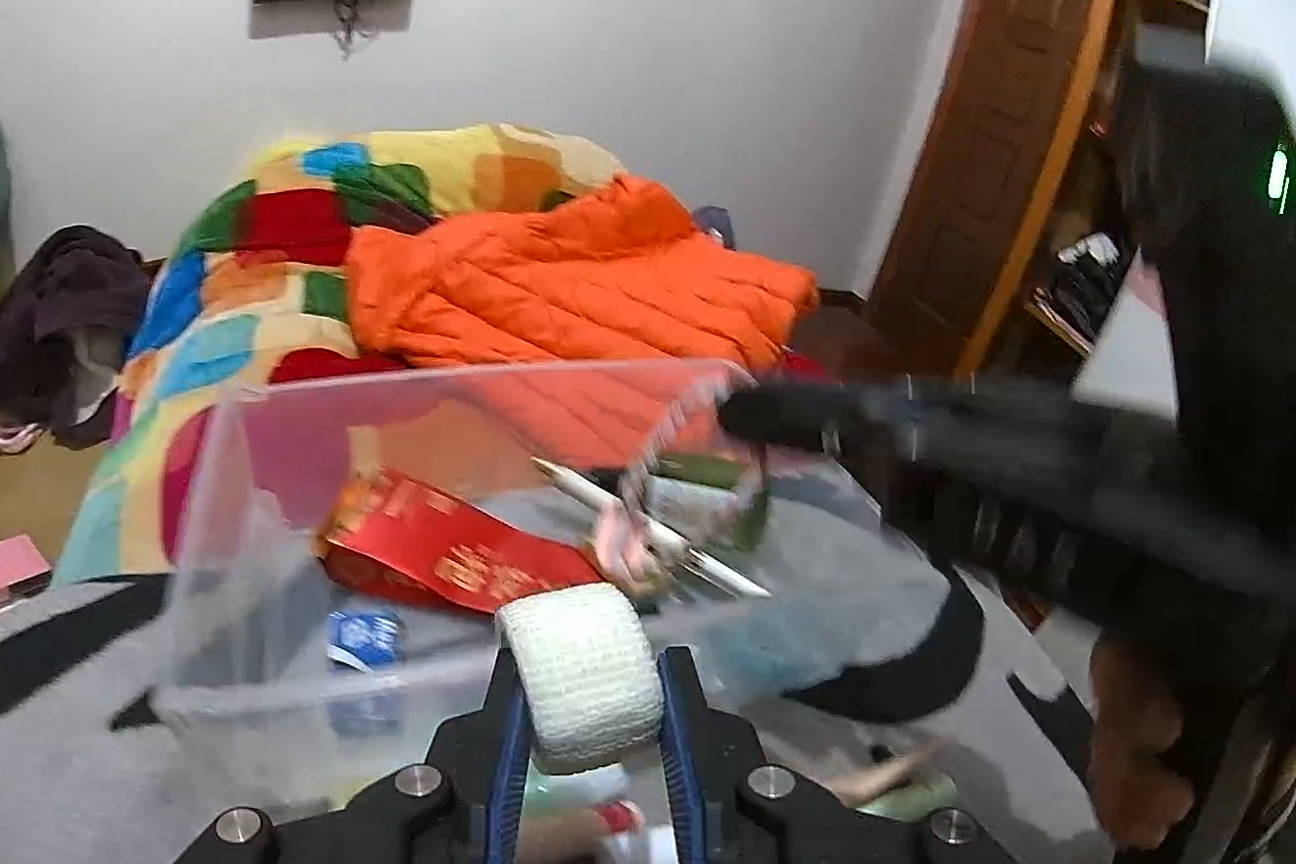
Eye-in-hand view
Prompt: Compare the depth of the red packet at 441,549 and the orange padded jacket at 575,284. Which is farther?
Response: orange padded jacket

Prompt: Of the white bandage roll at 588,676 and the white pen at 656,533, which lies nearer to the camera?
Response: white bandage roll

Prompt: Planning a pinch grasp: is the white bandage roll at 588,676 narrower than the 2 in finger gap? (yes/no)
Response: yes

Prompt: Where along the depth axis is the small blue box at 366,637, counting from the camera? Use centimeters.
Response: 21.6

